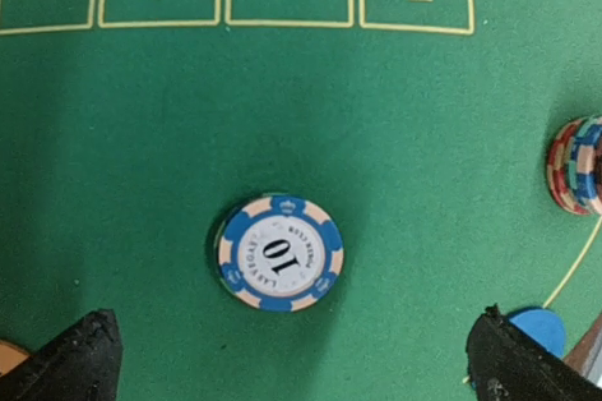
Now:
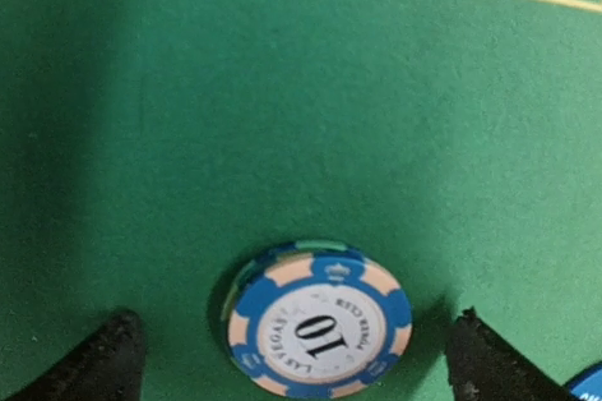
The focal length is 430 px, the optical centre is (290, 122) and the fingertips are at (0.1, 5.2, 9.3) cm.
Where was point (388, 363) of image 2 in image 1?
[329, 280]
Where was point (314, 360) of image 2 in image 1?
[277, 276]
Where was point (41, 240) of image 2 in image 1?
[91, 202]
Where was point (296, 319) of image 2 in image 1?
[263, 242]
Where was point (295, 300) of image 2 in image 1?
[261, 227]
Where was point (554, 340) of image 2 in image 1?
[470, 281]
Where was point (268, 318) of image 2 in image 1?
[245, 241]
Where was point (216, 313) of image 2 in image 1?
[210, 243]
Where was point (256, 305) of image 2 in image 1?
[237, 232]
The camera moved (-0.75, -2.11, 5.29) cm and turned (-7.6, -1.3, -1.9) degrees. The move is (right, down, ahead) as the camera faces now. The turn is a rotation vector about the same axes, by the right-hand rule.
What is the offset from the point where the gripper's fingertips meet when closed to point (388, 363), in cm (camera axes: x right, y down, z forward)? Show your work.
Same point in image 1: (329, 280)
Lens distortion: too large to triangulate
Estimated depth ≈ 8.7 cm
Right of the camera ≈ 2.2 cm
Down from the camera ≈ 5.5 cm
Offset = (right, down, depth) − fingertips = (2.2, 5.5, 8.7) − (0.1, 5.2, 9.3) = (2.1, 0.3, -0.6) cm
Between the fingers? maybe
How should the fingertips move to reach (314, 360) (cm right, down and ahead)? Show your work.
Same point in image 1: (277, 276)
Lens distortion: too large to triangulate
Estimated depth ≈ 8.5 cm
Right of the camera ≈ 0.5 cm
Down from the camera ≈ 5.3 cm
Offset = (right, down, depth) − fingertips = (0.5, 5.3, 8.5) − (0.1, 5.2, 9.3) = (0.4, 0.1, -0.8) cm
Between the fingers? yes
